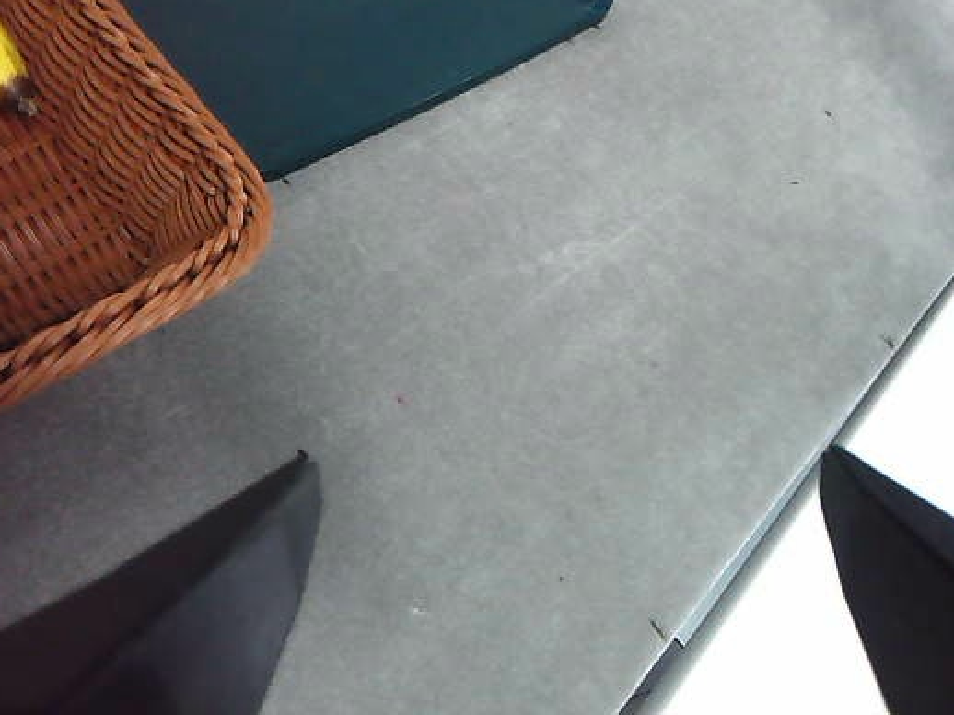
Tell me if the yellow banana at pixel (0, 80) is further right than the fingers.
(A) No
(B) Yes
A
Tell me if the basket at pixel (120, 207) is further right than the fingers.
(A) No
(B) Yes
A
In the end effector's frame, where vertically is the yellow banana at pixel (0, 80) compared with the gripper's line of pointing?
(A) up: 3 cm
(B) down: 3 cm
A
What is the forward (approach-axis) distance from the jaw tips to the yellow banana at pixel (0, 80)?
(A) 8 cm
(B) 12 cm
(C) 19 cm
C
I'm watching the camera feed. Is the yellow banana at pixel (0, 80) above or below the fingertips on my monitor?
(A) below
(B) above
B
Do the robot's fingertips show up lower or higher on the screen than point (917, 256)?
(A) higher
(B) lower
B
